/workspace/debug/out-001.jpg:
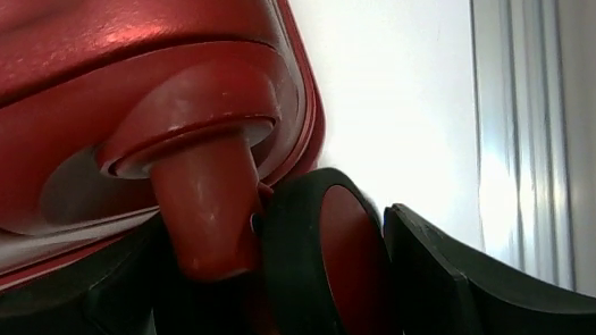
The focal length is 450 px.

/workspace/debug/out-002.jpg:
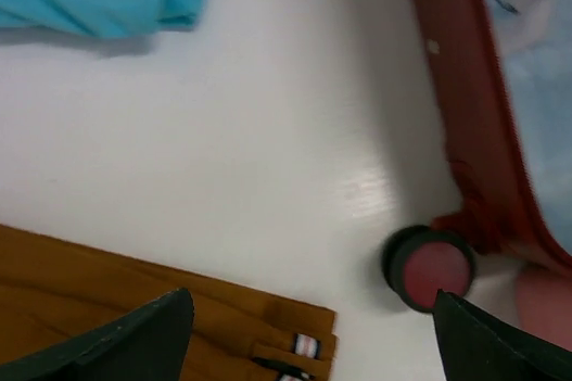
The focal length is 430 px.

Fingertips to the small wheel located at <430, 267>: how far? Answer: 0.137 m
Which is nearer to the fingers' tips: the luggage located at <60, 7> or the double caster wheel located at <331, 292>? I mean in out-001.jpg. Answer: The double caster wheel
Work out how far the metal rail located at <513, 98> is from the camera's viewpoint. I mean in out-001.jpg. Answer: 0.342 m
